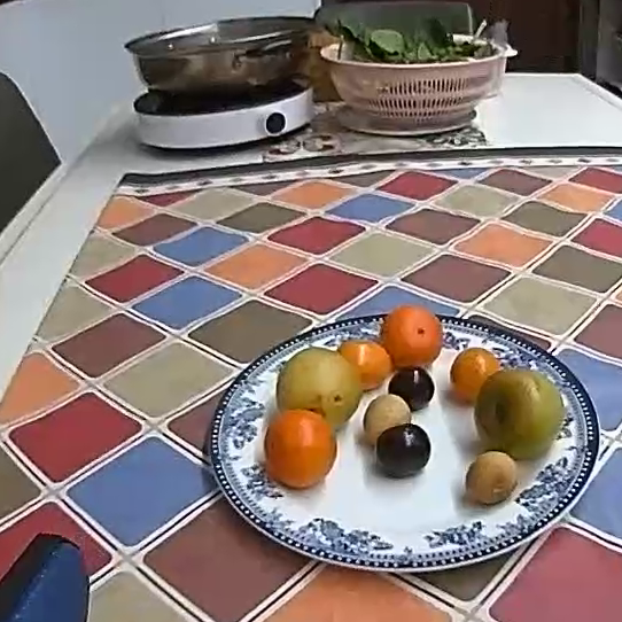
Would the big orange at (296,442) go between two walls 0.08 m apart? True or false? true
